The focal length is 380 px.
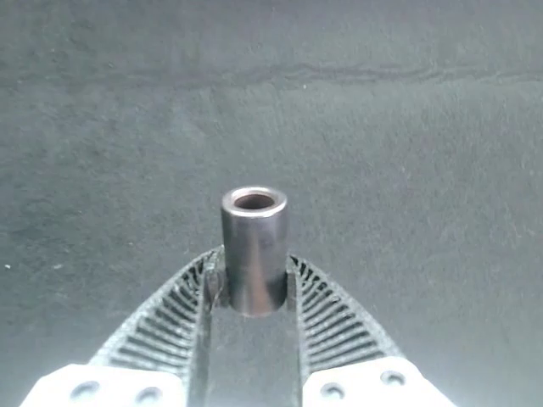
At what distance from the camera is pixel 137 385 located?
7.3cm

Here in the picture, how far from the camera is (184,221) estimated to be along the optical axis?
229 mm

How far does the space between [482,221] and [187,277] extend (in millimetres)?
266

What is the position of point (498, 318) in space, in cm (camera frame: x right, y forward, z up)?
(16.2, 28.5, -8.5)

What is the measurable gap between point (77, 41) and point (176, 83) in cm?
6.3

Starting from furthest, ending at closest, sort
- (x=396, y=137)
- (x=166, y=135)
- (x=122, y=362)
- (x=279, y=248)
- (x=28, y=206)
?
(x=396, y=137) > (x=166, y=135) > (x=28, y=206) > (x=279, y=248) > (x=122, y=362)

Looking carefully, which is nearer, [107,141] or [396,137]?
[107,141]

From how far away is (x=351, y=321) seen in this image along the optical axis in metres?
0.095

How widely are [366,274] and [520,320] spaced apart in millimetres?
134

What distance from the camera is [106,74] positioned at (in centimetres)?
23.8

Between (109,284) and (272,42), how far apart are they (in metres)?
0.201

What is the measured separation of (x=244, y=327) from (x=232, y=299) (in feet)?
0.352

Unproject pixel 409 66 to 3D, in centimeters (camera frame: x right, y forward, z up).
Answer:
(10.9, 32.5, 11.6)

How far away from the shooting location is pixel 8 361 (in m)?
0.183

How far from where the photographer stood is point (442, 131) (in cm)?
31.7

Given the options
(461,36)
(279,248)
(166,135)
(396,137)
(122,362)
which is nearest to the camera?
(122,362)

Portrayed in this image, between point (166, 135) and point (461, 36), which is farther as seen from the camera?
point (461, 36)

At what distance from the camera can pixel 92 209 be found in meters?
0.214

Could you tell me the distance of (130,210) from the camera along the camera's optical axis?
22.0cm

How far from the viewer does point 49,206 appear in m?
0.208

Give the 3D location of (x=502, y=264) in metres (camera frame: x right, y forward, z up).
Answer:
(0.174, 0.300, -0.047)

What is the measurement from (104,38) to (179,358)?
23.0 cm

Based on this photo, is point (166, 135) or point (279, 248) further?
point (166, 135)
